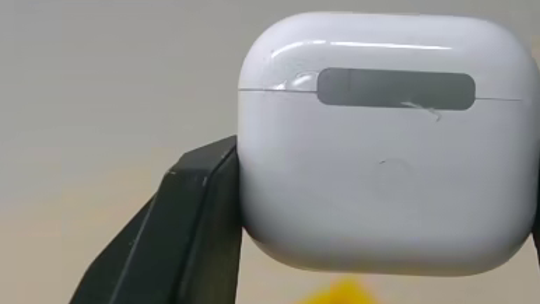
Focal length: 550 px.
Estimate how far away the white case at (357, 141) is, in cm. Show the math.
Actual size: about 4.9 cm
Opposite edges: (238, 138), (539, 148)
Apparent size = sqrt((539 - 238)^2 + (148 - 138)^2) = 301 px
Distance = focal length * actual size / apparent size = 550 * 4.9 / 301 = 9.0 cm
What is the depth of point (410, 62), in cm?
8.8
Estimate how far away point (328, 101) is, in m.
0.088
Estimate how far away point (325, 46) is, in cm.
8.9
